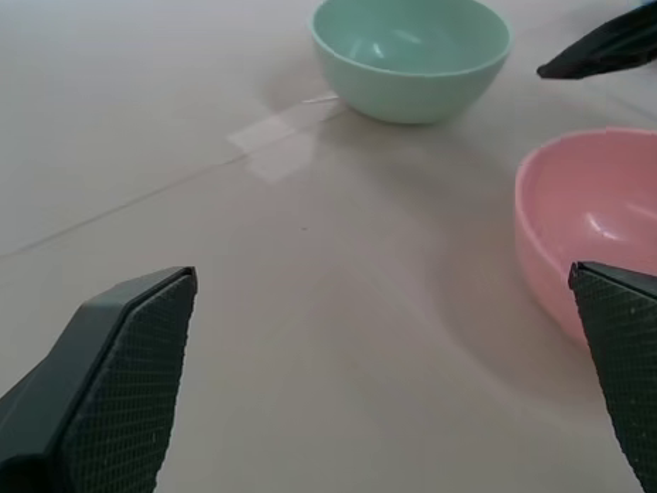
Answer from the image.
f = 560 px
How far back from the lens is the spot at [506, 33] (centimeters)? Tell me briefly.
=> Depth: 35.2 cm.
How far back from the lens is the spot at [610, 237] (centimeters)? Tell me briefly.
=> Depth: 29.5 cm.
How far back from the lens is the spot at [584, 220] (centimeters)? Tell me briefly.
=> Depth: 30.3 cm.
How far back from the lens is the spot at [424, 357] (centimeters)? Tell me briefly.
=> Depth: 24.9 cm.
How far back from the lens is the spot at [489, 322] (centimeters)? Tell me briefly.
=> Depth: 26.1 cm.
